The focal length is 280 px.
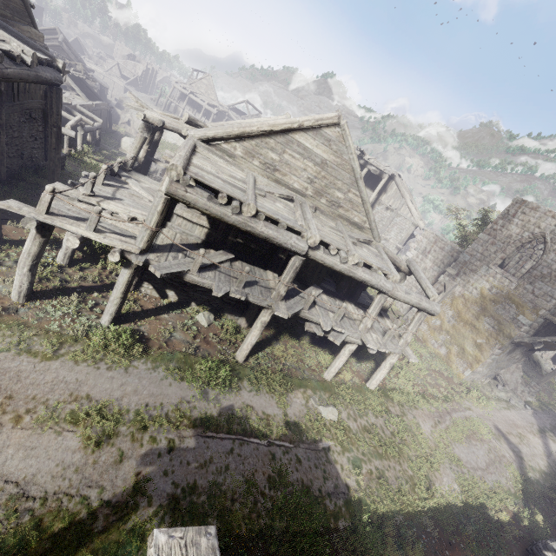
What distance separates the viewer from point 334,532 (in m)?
7.25

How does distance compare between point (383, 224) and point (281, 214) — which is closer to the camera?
point (281, 214)

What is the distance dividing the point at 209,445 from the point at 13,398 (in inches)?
178

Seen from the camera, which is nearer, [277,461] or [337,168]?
[277,461]

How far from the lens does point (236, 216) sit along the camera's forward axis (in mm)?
8227

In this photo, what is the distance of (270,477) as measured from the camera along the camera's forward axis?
7461mm

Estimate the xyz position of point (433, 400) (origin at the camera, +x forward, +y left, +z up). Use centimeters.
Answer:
(1469, -819, -645)

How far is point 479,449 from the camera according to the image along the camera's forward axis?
1328 centimetres

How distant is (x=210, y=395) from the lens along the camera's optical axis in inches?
334

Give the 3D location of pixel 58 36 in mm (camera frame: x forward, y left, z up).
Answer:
(38688, 30527, 33549)

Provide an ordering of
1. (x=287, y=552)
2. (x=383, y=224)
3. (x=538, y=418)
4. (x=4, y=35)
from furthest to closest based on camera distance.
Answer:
(x=383, y=224), (x=538, y=418), (x=4, y=35), (x=287, y=552)

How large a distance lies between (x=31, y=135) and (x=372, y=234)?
1757cm

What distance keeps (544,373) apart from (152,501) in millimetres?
35592

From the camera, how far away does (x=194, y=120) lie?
1277cm

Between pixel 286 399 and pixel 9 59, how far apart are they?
13.7 meters

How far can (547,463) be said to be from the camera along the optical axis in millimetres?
14891

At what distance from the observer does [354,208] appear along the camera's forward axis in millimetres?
11406

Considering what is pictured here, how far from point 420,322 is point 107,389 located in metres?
11.6

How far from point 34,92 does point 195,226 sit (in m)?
11.7

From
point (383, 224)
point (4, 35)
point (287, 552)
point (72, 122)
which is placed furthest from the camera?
point (383, 224)

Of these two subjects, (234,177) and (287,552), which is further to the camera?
(234,177)

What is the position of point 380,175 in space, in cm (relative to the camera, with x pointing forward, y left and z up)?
(2869, -1062, 1062)

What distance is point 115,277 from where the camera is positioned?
429 inches
